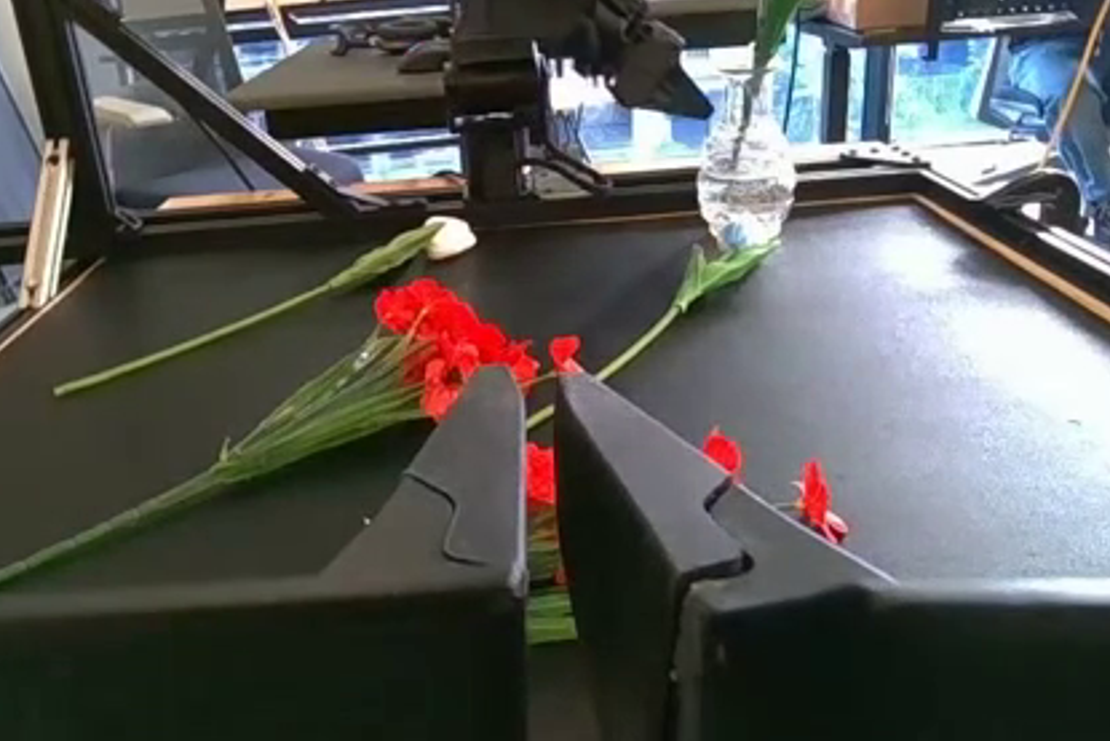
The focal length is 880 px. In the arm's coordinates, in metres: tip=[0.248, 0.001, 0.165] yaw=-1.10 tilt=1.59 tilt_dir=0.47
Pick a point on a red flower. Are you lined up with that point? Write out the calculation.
Red flower: at (565, 343)
Where the gripper would land if lowered straight down: below the picture
Error right in the picture ≈ 0.022 m
Error up in the picture ≈ 0.369 m
Picture right, in the arm's axes = (cos(yaw), sin(yaw)) = (cos(-1.10), sin(-1.10)) = (0.454, -0.891)
Picture up, in the arm's axes = (-sin(yaw), cos(yaw)) = (0.891, 0.454)
Move = error right × picture right + error up × picture up = 0.022 × (0.454, -0.891) + 0.369 × (0.891, 0.454) = (0.339, 0.148) m
Goal = tip + move = (0.248, 0.001) + (0.339, 0.148) = (0.587, 0.149) m
Length of the move = √(0.339² + 0.148²) = 0.370 m
Lined up (within 0.02 m)? 0.370 ≥ 0.02, so no
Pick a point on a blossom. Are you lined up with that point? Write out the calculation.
Blossom: at (817, 488)
Where the gripper would land if lowered straight down: below the picture
Error right in the picture ≈ 0.109 m
Error up in the picture ≈ 0.199 m
Picture right, in the arm's axes = (cos(yaw), sin(yaw)) = (cos(-1.10), sin(-1.10)) = (0.454, -0.891)
Picture up, in the arm's axes = (-sin(yaw), cos(yaw)) = (0.891, 0.454)
Move = error right × picture right + error up × picture up = 0.109 × (0.454, -0.891) + 0.199 × (0.891, 0.454) = (0.227, -0.007) m
Goal = tip + move = (0.248, 0.001) + (0.227, -0.007) = (0.475, -0.006) m
Length of the move = √(0.227² + (-0.007)²) = 0.227 m
Lined up (within 0.02 m)? 0.227 ≥ 0.02, so no
